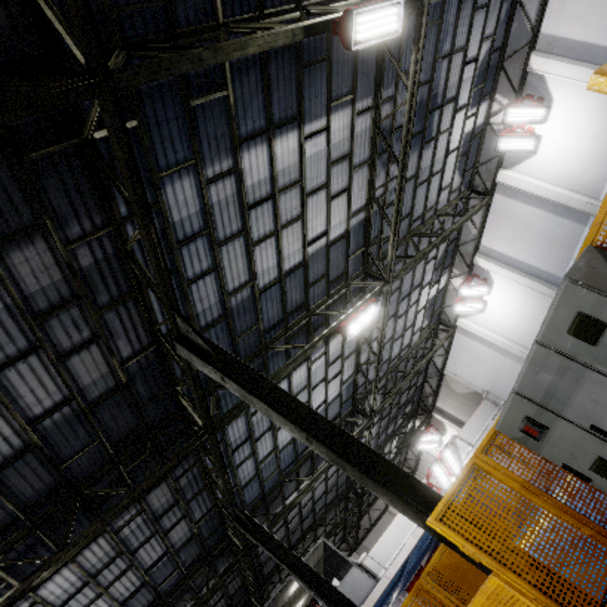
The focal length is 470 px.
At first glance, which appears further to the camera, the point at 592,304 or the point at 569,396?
the point at 569,396

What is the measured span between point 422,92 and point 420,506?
1220 centimetres

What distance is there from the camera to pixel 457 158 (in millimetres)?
18088

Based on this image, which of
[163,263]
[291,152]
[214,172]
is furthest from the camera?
[291,152]

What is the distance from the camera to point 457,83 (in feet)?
51.9

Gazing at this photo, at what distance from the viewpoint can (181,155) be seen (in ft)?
30.0

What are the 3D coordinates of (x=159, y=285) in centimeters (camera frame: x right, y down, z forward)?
(-243, -26, 859)

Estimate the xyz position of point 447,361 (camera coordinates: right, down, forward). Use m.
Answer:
(8.33, 3.35, 26.29)

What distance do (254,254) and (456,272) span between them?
1422 cm

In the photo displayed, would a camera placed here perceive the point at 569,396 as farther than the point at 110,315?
No

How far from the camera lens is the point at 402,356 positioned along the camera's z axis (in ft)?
76.5

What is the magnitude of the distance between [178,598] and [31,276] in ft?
41.2

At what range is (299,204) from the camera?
12212 mm

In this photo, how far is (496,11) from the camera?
15715 mm

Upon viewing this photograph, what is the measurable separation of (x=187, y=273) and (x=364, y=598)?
1510 centimetres

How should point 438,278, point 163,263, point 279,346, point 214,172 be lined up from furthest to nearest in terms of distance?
1. point 438,278
2. point 279,346
3. point 214,172
4. point 163,263

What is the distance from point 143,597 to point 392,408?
15.8 m

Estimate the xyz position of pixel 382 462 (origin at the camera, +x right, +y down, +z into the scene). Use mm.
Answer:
(1211, 2417, 6887)

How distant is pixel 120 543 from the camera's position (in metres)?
12.4

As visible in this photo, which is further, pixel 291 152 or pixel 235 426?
pixel 235 426

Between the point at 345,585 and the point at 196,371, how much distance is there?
13.4m

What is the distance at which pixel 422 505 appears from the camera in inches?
249

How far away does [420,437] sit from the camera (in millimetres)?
29638
